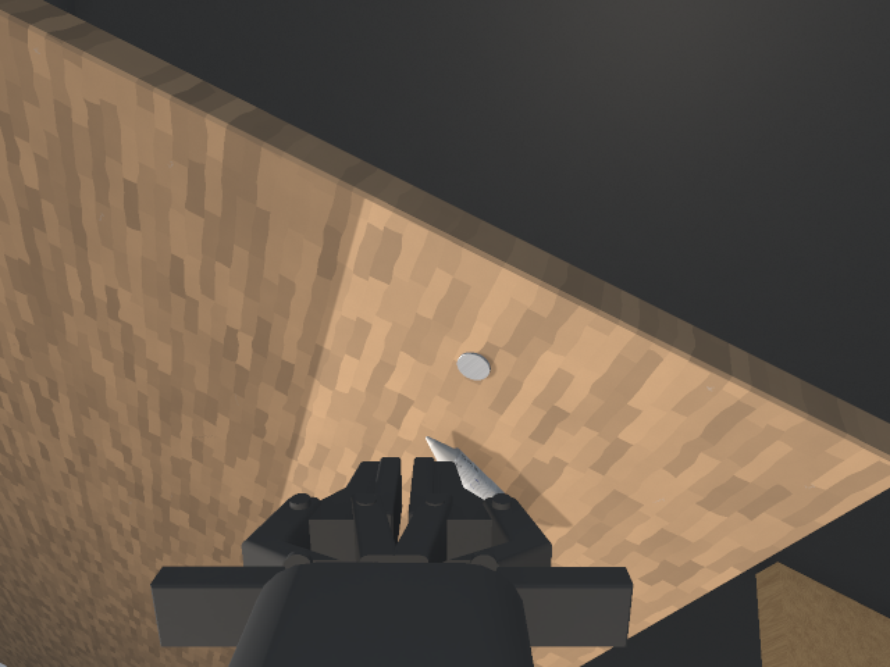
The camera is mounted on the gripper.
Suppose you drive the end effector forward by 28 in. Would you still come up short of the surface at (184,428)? no
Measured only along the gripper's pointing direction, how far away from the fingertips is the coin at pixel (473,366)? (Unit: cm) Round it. 18 cm
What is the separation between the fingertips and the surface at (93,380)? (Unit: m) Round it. 0.45 m
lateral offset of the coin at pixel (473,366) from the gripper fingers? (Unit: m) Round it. 0.03 m right
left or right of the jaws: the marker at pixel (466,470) right
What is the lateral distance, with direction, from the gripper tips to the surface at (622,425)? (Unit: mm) 111 mm right
